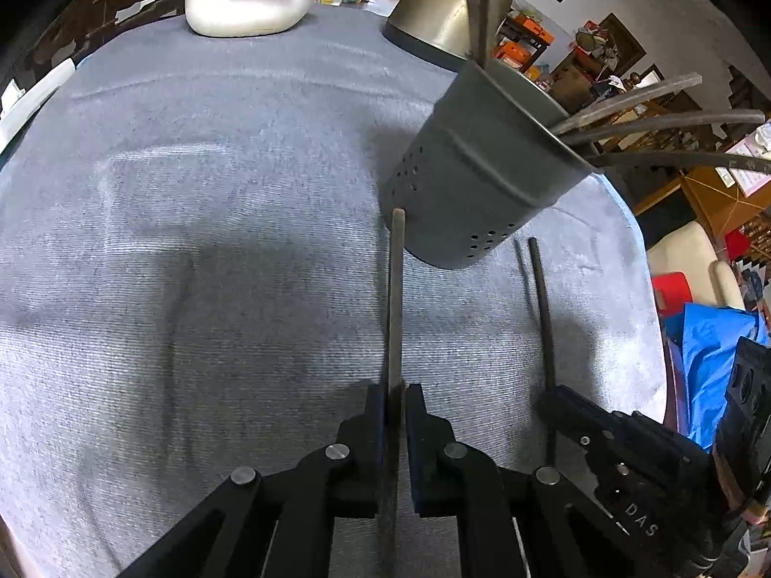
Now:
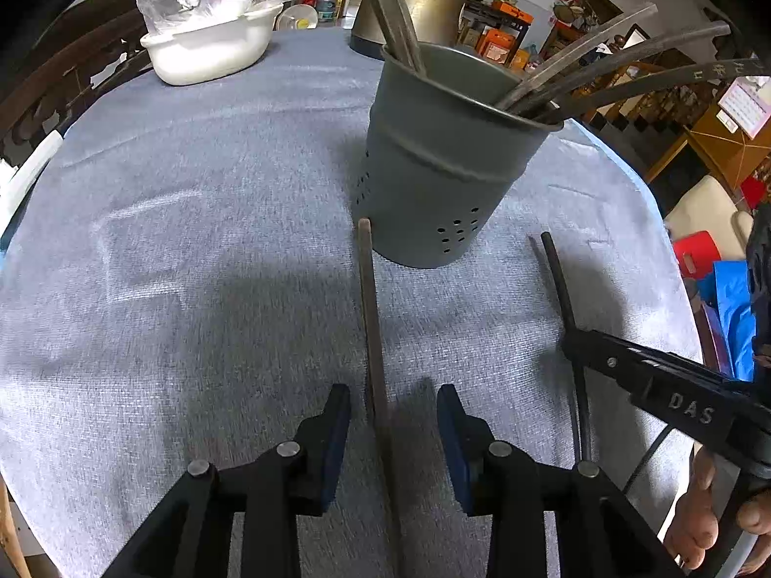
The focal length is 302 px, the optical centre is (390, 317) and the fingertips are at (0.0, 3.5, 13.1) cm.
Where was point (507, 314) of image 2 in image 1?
[511, 324]
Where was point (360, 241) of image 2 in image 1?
[394, 230]
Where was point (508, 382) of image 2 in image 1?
[507, 386]
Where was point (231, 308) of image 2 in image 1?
[251, 280]
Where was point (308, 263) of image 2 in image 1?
[334, 244]
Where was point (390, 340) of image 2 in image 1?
[411, 334]
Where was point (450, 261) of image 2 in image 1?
[466, 265]
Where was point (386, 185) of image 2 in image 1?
[434, 184]
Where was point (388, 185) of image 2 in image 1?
[436, 184]
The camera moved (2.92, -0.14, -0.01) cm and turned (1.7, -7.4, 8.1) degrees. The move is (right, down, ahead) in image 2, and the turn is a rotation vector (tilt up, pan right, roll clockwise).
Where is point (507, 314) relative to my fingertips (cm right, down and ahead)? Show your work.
Same point in image 1: (511, 324)
Lens distortion: small
Without the rotation = (511, 324) rotated by (-1.7, 7.4, -8.1) degrees = (559, 313)
Parallax in x = 559 - 507 = 52 px
Pixels from centre = 559 - 390 = 169 px
Depth = (focal length * move right - pixels from centre * move ahead) / parallax = (302 * 2.92 - 169 * (-0.01)) / 52 = (881.84 - (-1.69)) / 52 = 883.53 / 52 = 17.0 cm
Right of the camera ~ 7.0 cm
Down from the camera ~ -0.2 cm
Offset = (right, down, depth) - fingertips = (7.0, -0.2, 17.0) - (0.0, 3.5, 13.1) = (7.0, -3.7, 3.9) cm
If I closed now, would that point be between the fingertips? no
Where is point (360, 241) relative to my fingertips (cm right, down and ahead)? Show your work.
Same point in image 1: (394, 230)
Lens distortion: small
Without the rotation = (394, 230) rotated by (-1.7, 7.4, -8.1) degrees = (421, 237)
Parallax in x = 421 - 360 = 61 px
Pixels from centre = 421 - 390 = 31 px
Depth = (focal length * move right - pixels from centre * move ahead) / parallax = (302 * 2.92 - 31 * (-0.01)) / 61 = (881.84 - (-0.31)) / 61 = 882.15 / 61 = 14.5 cm
Right of the camera = (x - centre x) * depth / focal length = (360 - 390) * 14.5 / 302 = -1.4 cm
Down from the camera = (y - centre y) * depth / focal length = (241 - 317) * 14.5 / 302 = -3.6 cm
Offset = (right, down, depth) - fingertips = (-1.4, -3.6, 14.5) - (0.0, 3.5, 13.1) = (-1.4, -7.1, 1.4) cm
If I closed now, would that point be between the fingertips? no
